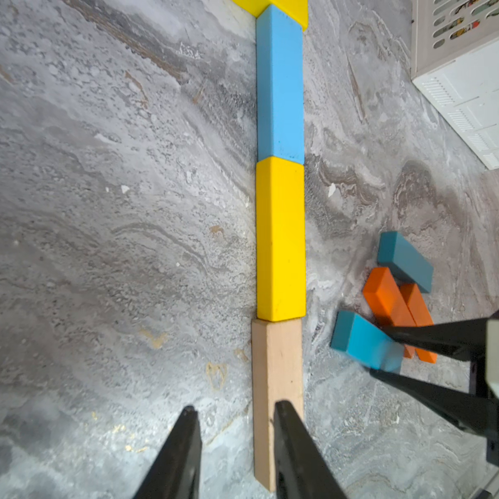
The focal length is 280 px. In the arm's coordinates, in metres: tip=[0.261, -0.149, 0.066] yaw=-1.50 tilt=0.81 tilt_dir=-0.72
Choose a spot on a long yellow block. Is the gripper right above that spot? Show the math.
Long yellow block: at (279, 174)
Spot straight below the gripper: (173, 371)
Gap right in the picture ≈ 0.056 m
Gap up in the picture ≈ 0.098 m
Picture right, in the arm's axes = (cos(yaw), sin(yaw)) = (cos(-1.50), sin(-1.50)) = (0.071, -0.997)
Picture up, in the arm's axes = (-sin(yaw), cos(yaw)) = (0.997, 0.071)
Move = gap right × picture right + gap up × picture up = 0.056 × (0.071, -0.997) + 0.098 × (0.997, 0.071) = (0.102, -0.049) m
New position = tip + move = (0.261, -0.149) + (0.102, -0.049) = (0.363, -0.198) m
Distance to move = √(0.102² + (-0.049)²) = 0.113 m
Lined up (within 0.02 m)? 0.113 ≥ 0.02, so no
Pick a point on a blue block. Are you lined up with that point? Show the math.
Blue block: at (279, 32)
Spot straight below the gripper: (173, 371)
Gap right in the picture ≈ 0.056 m
Gap up in the picture ≈ 0.179 m
Picture right, in the arm's axes = (cos(yaw), sin(yaw)) = (cos(-1.50), sin(-1.50)) = (0.071, -0.997)
Picture up, in the arm's axes = (-sin(yaw), cos(yaw)) = (0.997, 0.071)
Move = gap right × picture right + gap up × picture up = 0.056 × (0.071, -0.997) + 0.179 × (0.997, 0.071) = (0.182, -0.043) m
New position = tip + move = (0.261, -0.149) + (0.182, -0.043) = (0.443, -0.192) m
Distance to move = √(0.182² + (-0.043)²) = 0.187 m
Lined up (within 0.02 m)? 0.187 ≥ 0.02, so no
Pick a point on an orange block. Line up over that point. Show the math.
Orange block: at (381, 292)
Spot straight below the gripper: (173, 371)
Gap right in the picture ≈ 0.182 m
Gap up in the picture ≈ 0.029 m
Picture right, in the arm's axes = (cos(yaw), sin(yaw)) = (cos(-1.50), sin(-1.50)) = (0.071, -0.997)
Picture up, in the arm's axes = (-sin(yaw), cos(yaw)) = (0.997, 0.071)
Move = gap right × picture right + gap up × picture up = 0.182 × (0.071, -0.997) + 0.029 × (0.997, 0.071) = (0.042, -0.179) m
New position = tip + move = (0.261, -0.149) + (0.042, -0.179) = (0.303, -0.328) m
Distance to move = √(0.042² + (-0.179)²) = 0.184 m
Lined up to begin with (within 0.02 m)? 0.184 ≥ 0.02, so no
